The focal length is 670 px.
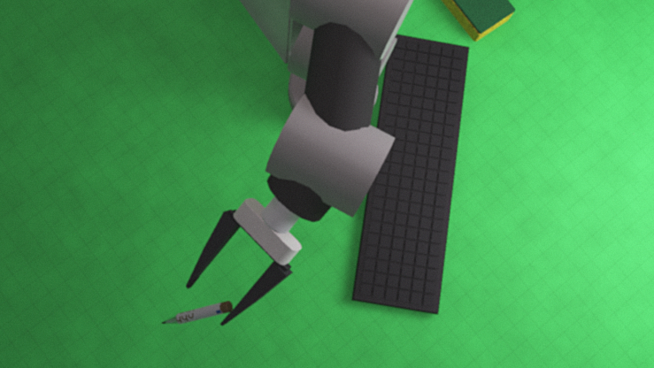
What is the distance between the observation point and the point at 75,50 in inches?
41.23

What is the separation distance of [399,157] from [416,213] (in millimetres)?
92

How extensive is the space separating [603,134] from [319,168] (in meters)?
0.58

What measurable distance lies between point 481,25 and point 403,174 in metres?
0.28

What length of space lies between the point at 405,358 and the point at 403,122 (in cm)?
36.0

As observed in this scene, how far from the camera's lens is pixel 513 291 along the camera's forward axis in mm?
1022

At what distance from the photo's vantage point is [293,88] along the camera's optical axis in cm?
102.8

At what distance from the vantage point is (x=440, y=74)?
1075 mm

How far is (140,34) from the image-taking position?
1.06 m

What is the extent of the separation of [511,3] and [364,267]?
0.49 m

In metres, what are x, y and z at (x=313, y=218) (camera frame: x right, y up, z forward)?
(-0.016, -0.041, 0.782)

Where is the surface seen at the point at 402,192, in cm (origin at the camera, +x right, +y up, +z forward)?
(11.5, -1.3, 102.5)

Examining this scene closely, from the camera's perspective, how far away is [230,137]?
3.404 feet

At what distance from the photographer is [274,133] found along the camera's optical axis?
1.05 m

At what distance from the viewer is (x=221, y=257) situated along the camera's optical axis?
0.99 m

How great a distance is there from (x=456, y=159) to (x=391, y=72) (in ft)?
0.57

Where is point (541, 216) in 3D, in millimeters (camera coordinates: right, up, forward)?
(335, -51, 1054)

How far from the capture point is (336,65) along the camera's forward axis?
0.73 metres
